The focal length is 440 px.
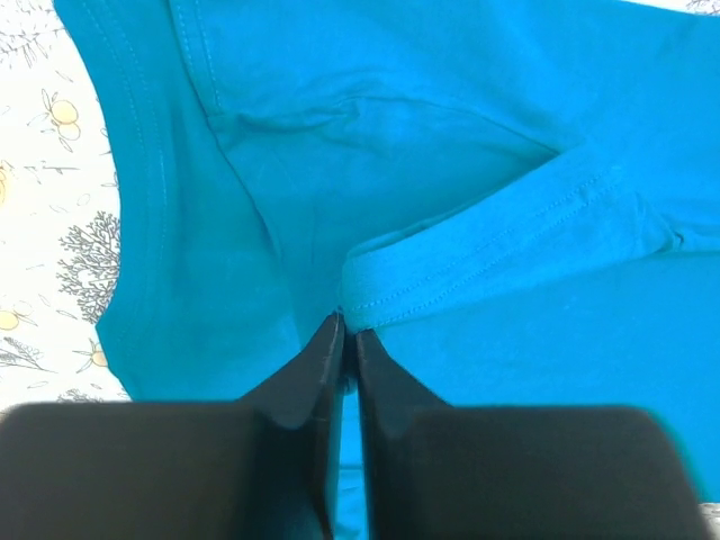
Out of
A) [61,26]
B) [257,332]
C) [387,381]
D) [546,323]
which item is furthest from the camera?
[546,323]

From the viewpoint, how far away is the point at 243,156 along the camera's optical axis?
200 millimetres

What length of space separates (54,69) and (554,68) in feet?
0.72

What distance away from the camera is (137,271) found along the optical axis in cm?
21.2

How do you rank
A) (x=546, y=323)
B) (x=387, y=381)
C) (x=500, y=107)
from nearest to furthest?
(x=387, y=381)
(x=500, y=107)
(x=546, y=323)

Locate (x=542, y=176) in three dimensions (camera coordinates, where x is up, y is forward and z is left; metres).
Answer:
(0.049, 0.217, -0.095)

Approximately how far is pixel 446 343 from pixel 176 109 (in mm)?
185

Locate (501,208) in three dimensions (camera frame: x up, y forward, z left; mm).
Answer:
(32, 212, -72)

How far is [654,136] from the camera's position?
0.22 metres

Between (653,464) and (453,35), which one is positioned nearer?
(653,464)

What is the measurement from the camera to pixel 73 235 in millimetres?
203

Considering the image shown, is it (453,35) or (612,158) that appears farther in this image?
(612,158)

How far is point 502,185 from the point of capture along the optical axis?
0.22 m

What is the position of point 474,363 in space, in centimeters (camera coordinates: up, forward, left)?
(-5.4, 26.5, -7.4)

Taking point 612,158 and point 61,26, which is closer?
point 61,26

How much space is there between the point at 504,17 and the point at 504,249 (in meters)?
0.10

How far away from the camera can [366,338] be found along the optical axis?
119 millimetres

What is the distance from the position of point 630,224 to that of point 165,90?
0.24 metres

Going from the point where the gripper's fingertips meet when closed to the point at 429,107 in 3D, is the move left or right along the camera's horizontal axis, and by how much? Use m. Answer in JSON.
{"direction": "right", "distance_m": 0.037}

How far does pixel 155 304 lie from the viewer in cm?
21.9

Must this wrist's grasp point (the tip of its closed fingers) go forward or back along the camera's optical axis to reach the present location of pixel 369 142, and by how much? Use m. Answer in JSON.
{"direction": "forward", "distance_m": 0.055}

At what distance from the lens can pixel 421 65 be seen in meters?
0.20

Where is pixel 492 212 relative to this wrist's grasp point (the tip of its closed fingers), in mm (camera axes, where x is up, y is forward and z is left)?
(48, 62, -69)

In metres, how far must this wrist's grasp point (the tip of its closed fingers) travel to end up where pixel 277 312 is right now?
0.09

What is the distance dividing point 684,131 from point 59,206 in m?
0.31

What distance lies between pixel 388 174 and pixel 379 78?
0.142 ft

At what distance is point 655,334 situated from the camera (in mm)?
275
